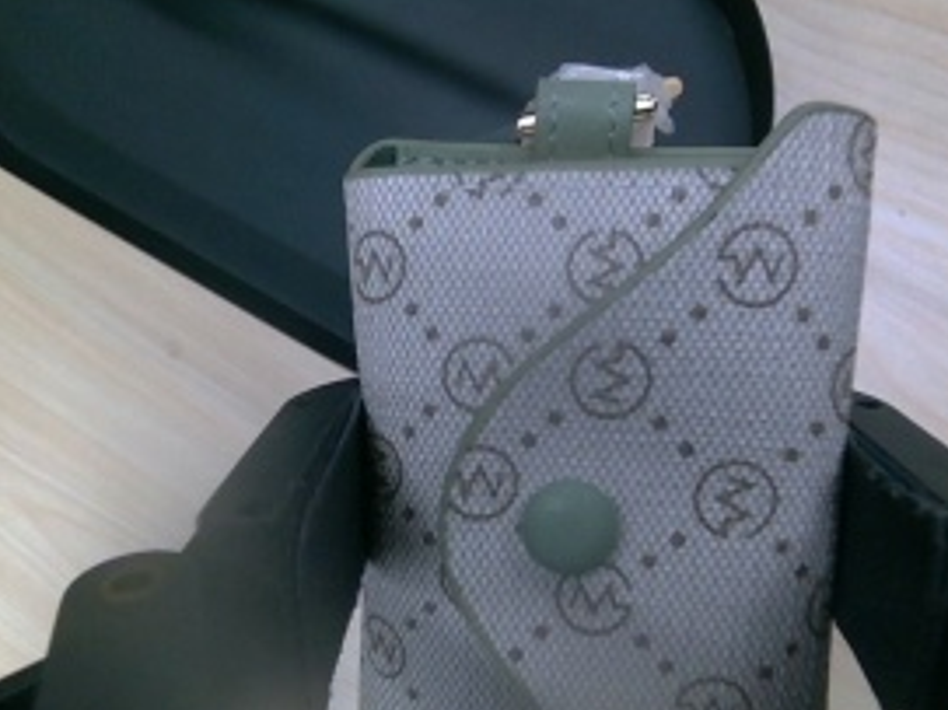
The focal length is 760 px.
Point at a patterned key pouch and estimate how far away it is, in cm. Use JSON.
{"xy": [606, 288], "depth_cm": 7.1}
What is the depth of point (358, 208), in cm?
7.7
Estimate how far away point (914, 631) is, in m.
0.068
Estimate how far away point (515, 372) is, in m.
0.071
